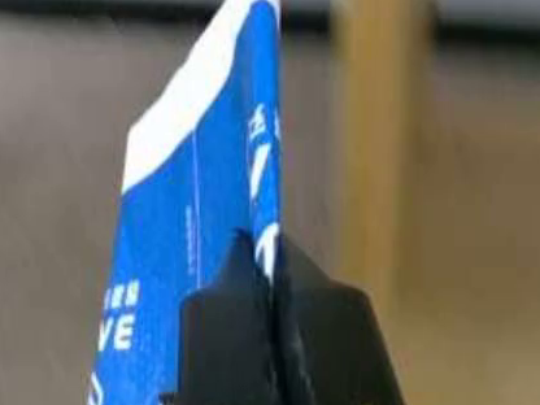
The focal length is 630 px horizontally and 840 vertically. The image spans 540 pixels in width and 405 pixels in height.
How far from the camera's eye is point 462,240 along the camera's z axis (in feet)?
1.557

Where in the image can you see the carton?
(207, 226)

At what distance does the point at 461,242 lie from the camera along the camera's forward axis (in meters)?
0.475

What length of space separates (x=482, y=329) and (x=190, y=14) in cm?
63.1

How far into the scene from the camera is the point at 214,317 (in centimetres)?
11.8

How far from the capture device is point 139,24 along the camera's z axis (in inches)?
37.53

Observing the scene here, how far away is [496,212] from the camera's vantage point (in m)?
0.496

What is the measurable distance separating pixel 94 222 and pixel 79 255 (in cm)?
4.0

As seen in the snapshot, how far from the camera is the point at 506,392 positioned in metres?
0.381

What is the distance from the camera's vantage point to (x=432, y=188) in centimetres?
52.0

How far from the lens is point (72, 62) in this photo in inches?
35.68

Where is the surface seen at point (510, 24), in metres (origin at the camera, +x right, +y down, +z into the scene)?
(0.293, -0.163, 0.825)

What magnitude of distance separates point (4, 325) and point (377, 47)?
18.80 inches

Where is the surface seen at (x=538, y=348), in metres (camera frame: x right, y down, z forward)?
(0.165, 0.069, 0.404)

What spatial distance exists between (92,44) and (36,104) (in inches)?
5.59
